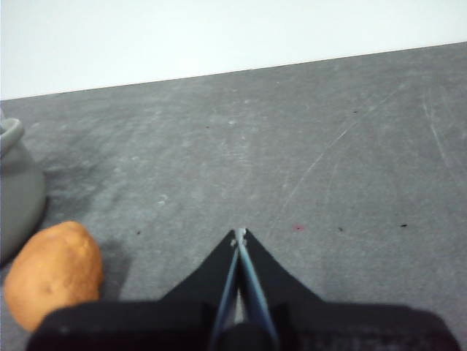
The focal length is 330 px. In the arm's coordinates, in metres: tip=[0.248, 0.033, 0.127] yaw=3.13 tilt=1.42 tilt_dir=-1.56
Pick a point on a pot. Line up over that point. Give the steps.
Pot: at (18, 194)
Going straight down, the gripper lands: below the picture
Offset right in the picture ≈ -0.219 m
Offset up in the picture ≈ 0.159 m
Picture right, in the arm's axes = (cos(yaw), sin(yaw)) = (cos(3.13), sin(3.13)) = (-1.000, 0.012)
Picture up, in the arm's axes = (-sin(yaw), cos(yaw)) = (-0.012, -1.000)
Move = offset right × picture right + offset up × picture up = -0.219 × (-1.000, 0.012) + 0.159 × (-0.012, -1.000) = (0.217, -0.162) m
New position = tip + move = (0.248, 0.033) + (0.217, -0.162) = (0.465, -0.129) m
Length of the move = √(0.217² + (-0.162)²) = 0.271 m
Already lined up (within 0.02 m)? 0.271 ≥ 0.02, so no
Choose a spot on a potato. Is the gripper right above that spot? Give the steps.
Potato: at (53, 272)
Going straight down, the gripper lands: below the picture
Offset right in the picture ≈ -0.141 m
Offset up in the picture ≈ 0.064 m
Picture right, in the arm's axes = (cos(yaw), sin(yaw)) = (cos(3.13), sin(3.13)) = (-1.000, 0.012)
Picture up, in the arm's axes = (-sin(yaw), cos(yaw)) = (-0.012, -1.000)
Move = offset right × picture right + offset up × picture up = -0.141 × (-1.000, 0.012) + 0.064 × (-0.012, -1.000) = (0.140, -0.066) m
New position = tip + move = (0.248, 0.033) + (0.140, -0.066) = (0.388, -0.033) m
Length of the move = √(0.140² + (-0.066)²) = 0.155 m
Lined up (within 0.02 m)? 0.155 ≥ 0.02, so no
